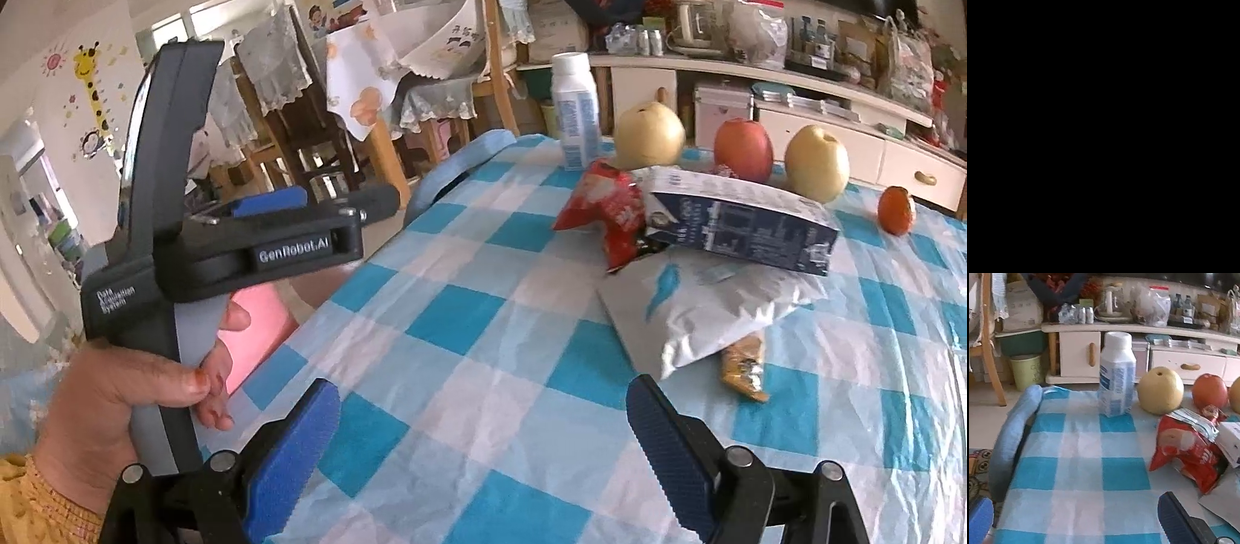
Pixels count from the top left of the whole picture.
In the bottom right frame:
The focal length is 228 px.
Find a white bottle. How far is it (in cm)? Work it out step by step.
Location: (1117, 375)
Endpoints: (1099, 373), (1135, 375)
Size in pixels = √((1135 − 1099)² + (375 − 373)²) = 36 px
Real size ≈ 5.7 cm
Distance from the camera = focal length × real size / size in pixels = 228 × 5.7 / 36 = 36.1 cm
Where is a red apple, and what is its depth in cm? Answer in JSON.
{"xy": [1210, 391], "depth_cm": 35.3}
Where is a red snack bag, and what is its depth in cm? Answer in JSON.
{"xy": [1186, 452], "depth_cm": 24.2}
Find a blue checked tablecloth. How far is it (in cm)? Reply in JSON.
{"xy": [1078, 475], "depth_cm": 27.2}
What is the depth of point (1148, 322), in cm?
117.6
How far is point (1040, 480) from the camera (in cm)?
26.7
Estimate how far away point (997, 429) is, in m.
1.181
